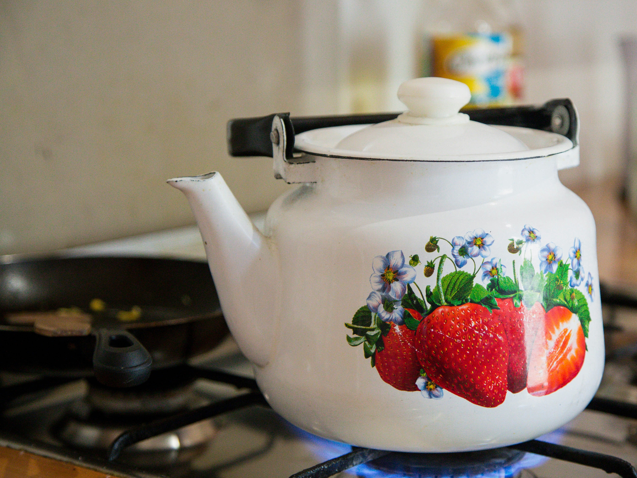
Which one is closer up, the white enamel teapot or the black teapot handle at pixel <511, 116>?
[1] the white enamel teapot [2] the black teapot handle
1
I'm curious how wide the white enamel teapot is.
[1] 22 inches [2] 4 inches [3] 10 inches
3
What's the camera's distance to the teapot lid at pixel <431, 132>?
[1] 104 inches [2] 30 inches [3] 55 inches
2
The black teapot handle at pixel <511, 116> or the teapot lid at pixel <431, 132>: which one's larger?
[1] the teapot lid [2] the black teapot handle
2
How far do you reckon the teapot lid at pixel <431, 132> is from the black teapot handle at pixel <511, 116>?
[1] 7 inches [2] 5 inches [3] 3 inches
2
